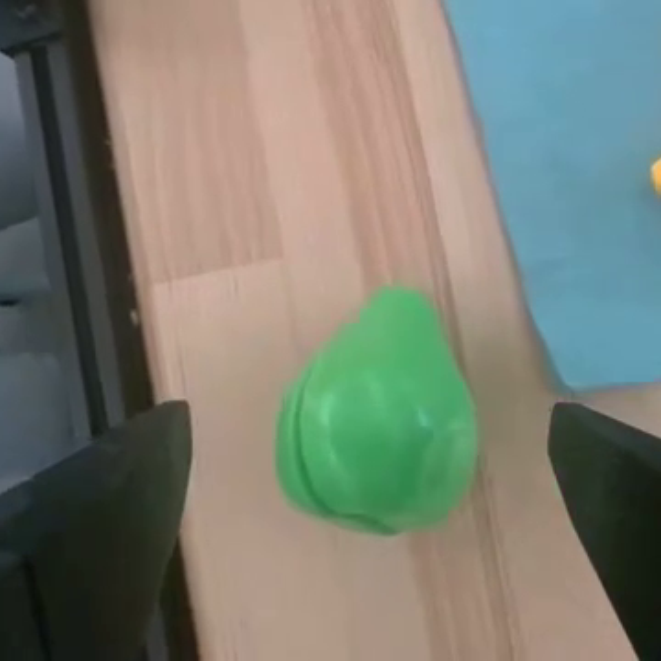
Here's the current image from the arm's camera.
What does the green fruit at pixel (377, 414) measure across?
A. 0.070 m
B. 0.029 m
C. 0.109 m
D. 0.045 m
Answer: D
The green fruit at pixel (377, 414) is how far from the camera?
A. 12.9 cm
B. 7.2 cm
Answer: A
